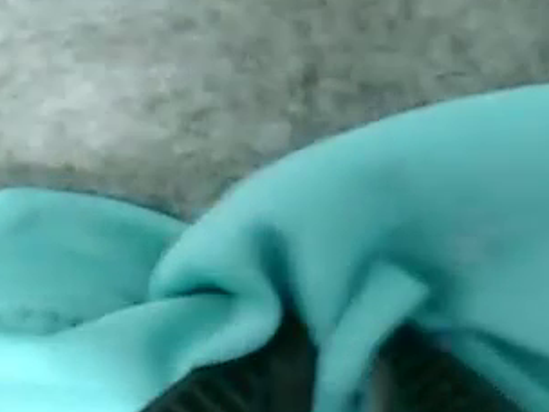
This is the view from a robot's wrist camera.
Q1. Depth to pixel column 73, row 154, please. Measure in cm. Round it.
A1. ~13 cm

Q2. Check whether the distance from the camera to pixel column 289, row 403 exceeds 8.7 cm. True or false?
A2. true

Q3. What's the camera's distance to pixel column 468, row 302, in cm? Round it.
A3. ~12 cm

